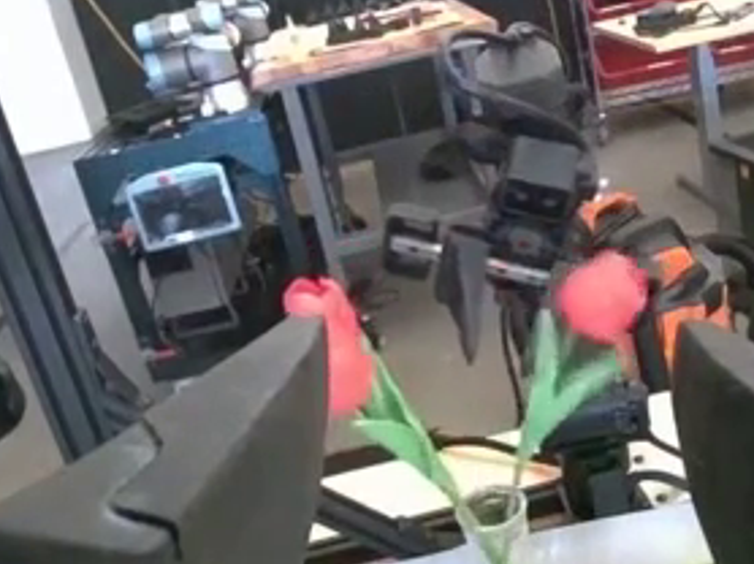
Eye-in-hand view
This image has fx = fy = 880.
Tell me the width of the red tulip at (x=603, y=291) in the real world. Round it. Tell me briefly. Probably around 5 centimeters.
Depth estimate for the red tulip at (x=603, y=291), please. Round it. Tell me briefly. Depth: 54 centimeters.
